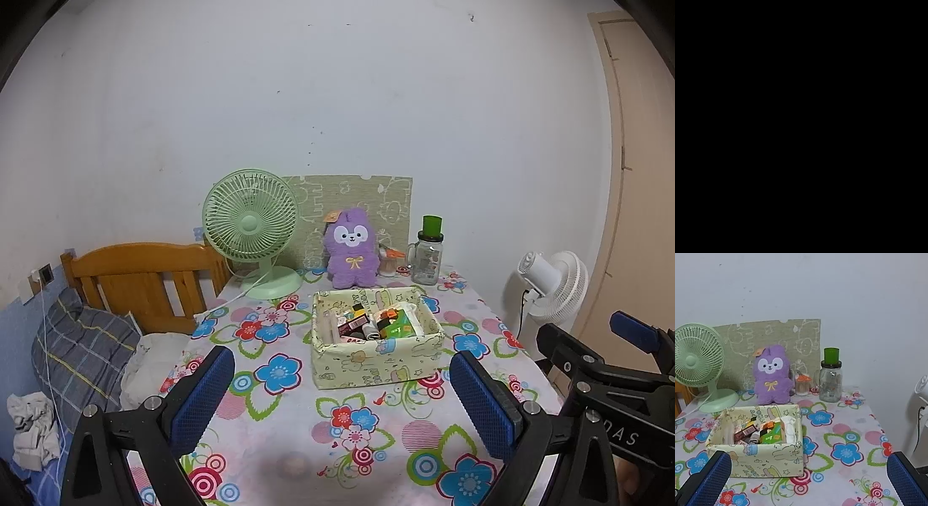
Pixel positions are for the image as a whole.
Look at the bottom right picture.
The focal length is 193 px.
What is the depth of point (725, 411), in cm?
45.8
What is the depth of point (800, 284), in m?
0.629
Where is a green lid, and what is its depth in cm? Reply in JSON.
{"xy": [831, 355], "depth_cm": 63.0}
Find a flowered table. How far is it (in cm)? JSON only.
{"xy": [841, 484], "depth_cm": 37.3}
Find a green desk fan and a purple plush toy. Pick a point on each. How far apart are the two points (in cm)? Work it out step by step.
Green desk fan: at (697, 365), depth ≈ 52.3 cm
Purple plush toy: at (772, 381), depth ≈ 66.5 cm
Gap in the image plane ≈ 22.3 cm
Depth gap = 66.5 - 52.3 = 14.2 cm
Total distance = sqrt(gap in the image plane^2 + depth gap^2) = sqrt(22.3^2 + 14.2^2) = 26.4 cm
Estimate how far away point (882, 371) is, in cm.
79.7
